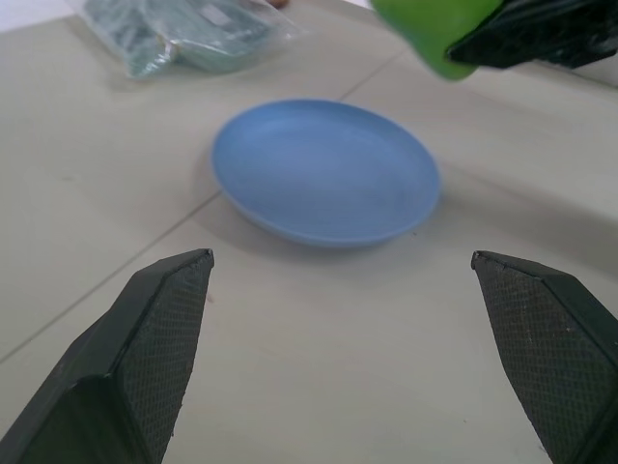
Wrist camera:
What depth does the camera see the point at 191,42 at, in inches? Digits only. 17.2
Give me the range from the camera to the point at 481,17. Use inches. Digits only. 6.7
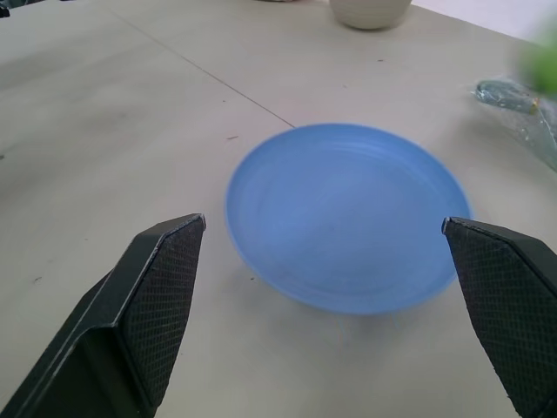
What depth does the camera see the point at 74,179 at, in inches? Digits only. 13.2
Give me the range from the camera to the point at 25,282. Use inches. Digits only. 10.2
